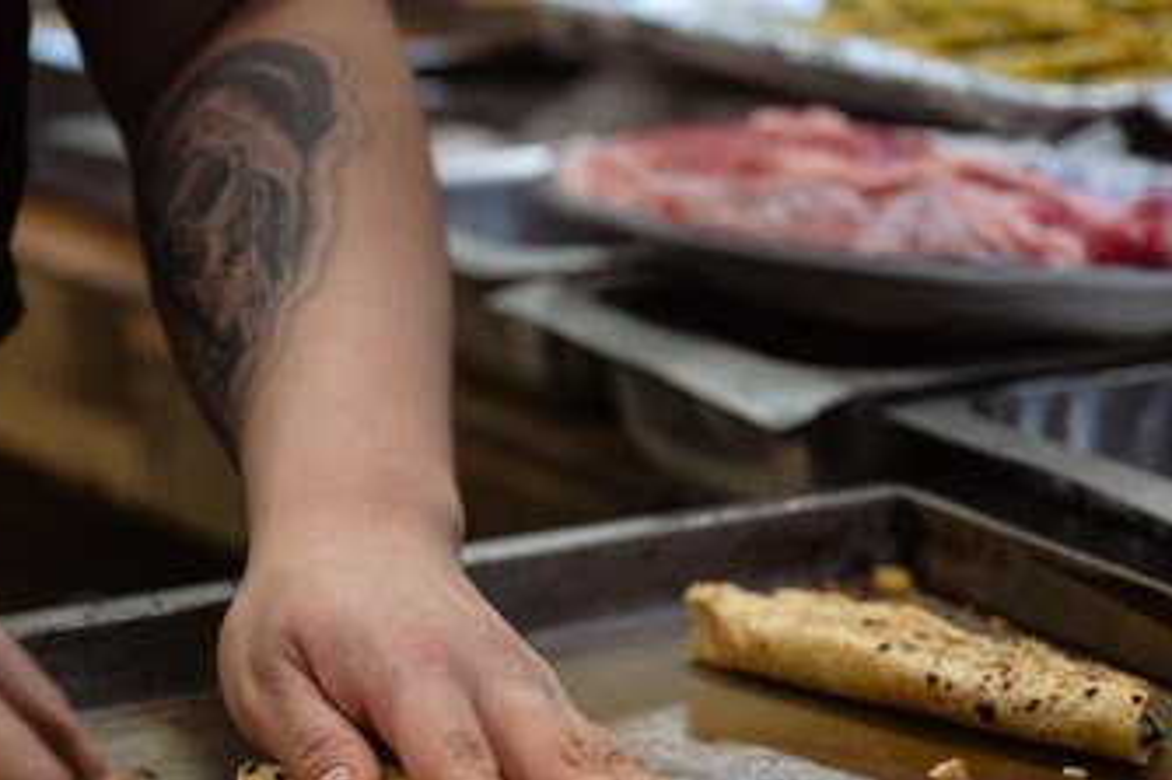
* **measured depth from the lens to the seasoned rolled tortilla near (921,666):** 1.17 metres
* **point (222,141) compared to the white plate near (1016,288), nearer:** Point (222,141)
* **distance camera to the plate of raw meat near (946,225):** 1.49 metres
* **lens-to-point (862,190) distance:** 1.52 metres
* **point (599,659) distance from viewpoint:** 1.23 metres
